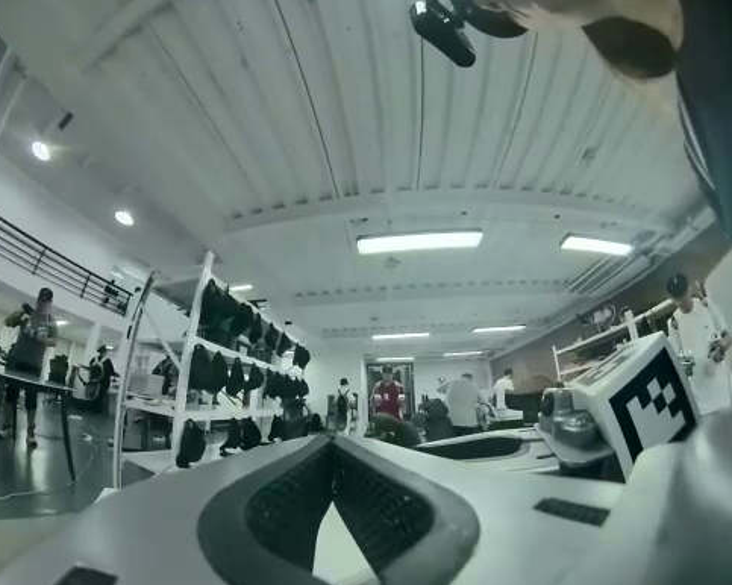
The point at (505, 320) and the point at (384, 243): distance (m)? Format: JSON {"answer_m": 4.34}
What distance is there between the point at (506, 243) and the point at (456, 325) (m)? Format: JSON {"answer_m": 2.79}
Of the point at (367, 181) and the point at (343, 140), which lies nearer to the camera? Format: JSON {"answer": "point at (343, 140)"}
